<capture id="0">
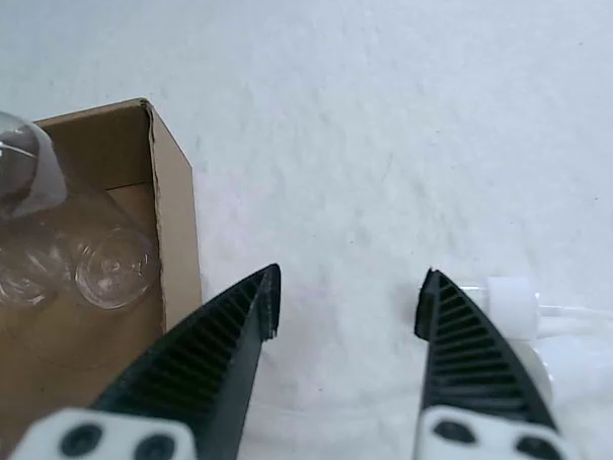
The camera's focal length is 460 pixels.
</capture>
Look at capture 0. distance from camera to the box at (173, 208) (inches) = 7.3
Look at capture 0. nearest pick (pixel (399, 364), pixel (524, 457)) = pixel (524, 457)
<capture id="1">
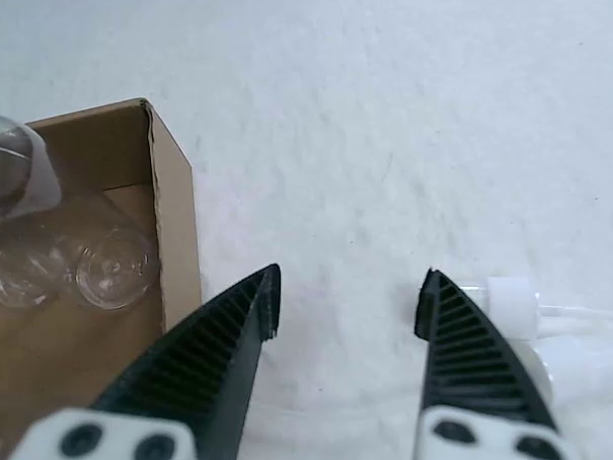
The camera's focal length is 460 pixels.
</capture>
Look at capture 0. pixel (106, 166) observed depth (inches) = 8.4
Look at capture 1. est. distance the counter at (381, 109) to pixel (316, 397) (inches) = 5.6
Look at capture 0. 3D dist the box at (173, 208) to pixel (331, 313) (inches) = 3.1
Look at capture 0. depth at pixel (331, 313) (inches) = 7.6
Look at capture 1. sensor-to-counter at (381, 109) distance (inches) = 9.2
